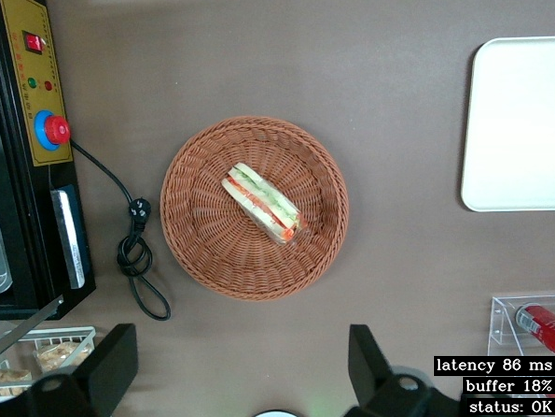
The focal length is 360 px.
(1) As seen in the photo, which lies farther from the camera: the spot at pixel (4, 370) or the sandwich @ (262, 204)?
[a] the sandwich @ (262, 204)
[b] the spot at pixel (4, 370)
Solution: [b]
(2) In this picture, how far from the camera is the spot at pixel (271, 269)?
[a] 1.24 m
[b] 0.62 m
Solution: [b]
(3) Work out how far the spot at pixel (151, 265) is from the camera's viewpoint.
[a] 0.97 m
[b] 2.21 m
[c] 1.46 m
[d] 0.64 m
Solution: [d]
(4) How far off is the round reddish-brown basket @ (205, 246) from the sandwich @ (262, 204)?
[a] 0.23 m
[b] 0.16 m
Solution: [b]
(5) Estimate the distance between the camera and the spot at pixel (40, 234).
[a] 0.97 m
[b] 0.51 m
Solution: [b]
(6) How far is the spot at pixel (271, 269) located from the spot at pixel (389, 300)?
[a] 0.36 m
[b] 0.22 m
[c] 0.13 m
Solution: [b]
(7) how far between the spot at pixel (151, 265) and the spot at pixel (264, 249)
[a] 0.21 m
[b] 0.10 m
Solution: [a]
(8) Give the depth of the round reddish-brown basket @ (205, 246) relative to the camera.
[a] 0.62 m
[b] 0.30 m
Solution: [a]
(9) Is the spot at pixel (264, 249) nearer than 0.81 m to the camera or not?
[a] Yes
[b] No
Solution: [a]
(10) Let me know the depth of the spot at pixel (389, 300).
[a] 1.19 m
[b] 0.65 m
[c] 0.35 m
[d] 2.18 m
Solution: [b]
